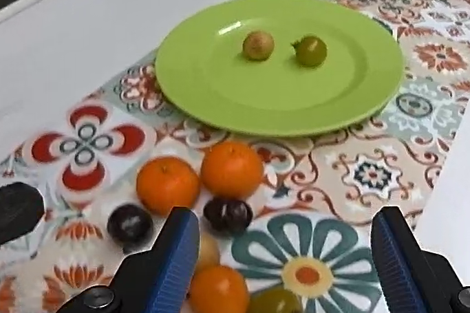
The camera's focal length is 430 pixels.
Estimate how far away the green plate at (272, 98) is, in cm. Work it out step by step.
True size ≈ 21.4 cm
Opposite edges: (155, 66), (403, 66)
Size in the image = 403 - 155 = 248 px
Depth = focal length * true size / size in the image = 430 * 21.4 / 248 = 37.1 cm
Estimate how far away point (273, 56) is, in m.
0.392
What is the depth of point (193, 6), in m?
0.486
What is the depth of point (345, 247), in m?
0.242
